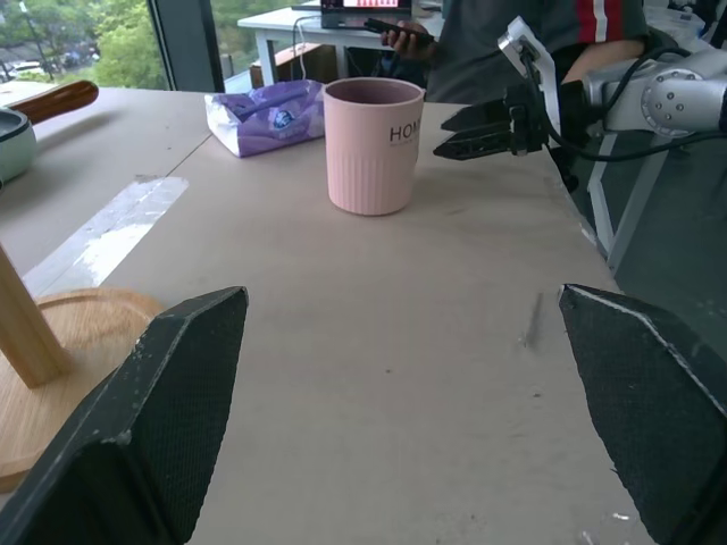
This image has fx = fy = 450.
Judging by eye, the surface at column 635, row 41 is 0.741 m from the camera.
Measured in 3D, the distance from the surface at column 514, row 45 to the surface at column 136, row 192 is 0.370 m.
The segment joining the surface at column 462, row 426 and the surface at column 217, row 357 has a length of 0.176 m.
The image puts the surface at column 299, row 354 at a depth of 0.265 m.
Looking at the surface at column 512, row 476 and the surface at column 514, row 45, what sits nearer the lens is the surface at column 512, row 476.
